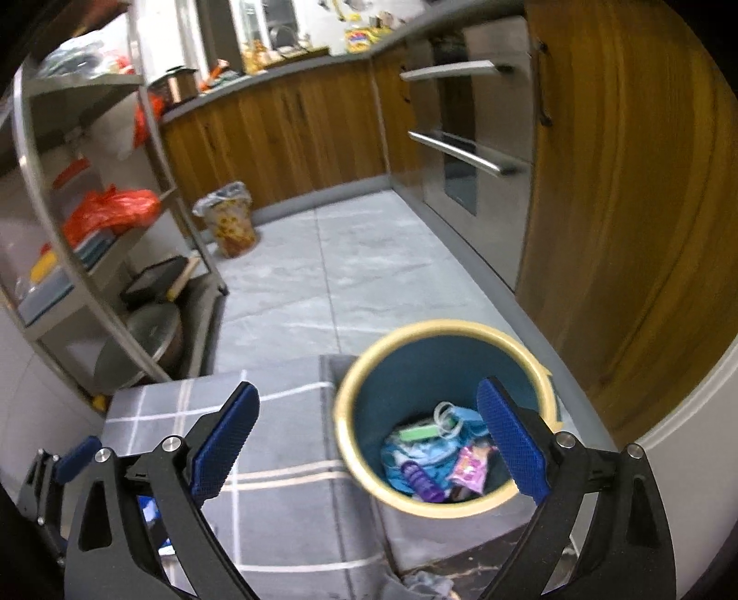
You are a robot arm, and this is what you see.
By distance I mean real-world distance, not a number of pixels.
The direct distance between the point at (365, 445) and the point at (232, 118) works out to 1.43 metres.
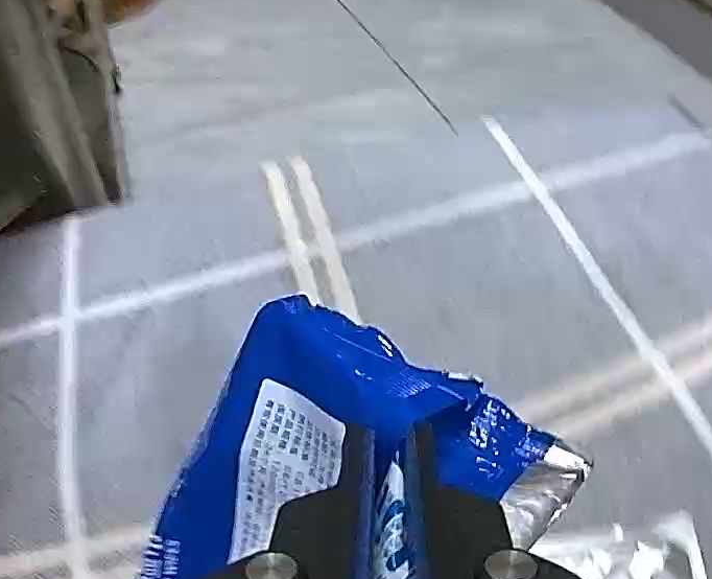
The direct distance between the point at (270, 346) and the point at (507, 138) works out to 0.25 metres.
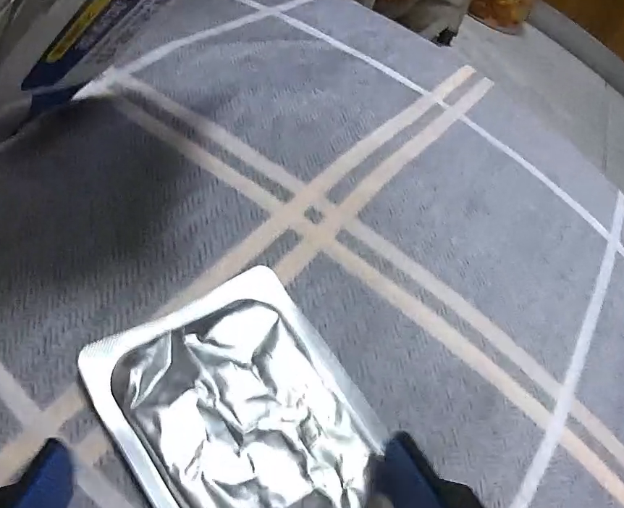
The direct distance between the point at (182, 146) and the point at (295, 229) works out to 0.06 metres.
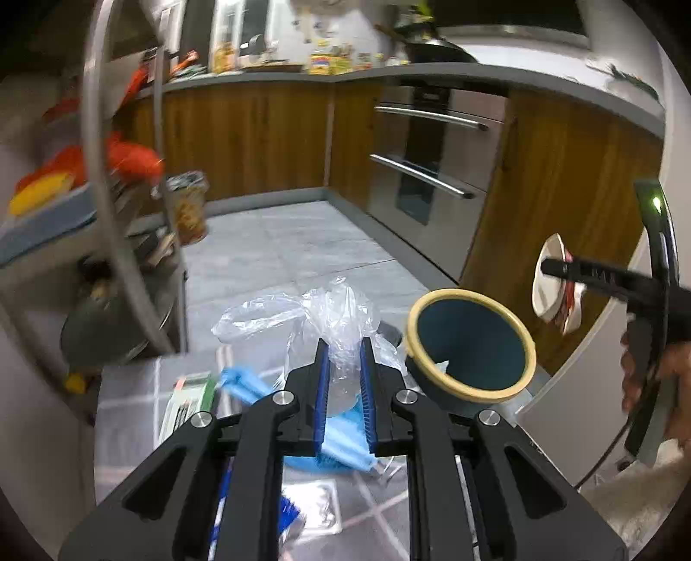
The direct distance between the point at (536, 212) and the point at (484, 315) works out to 0.29 metres.
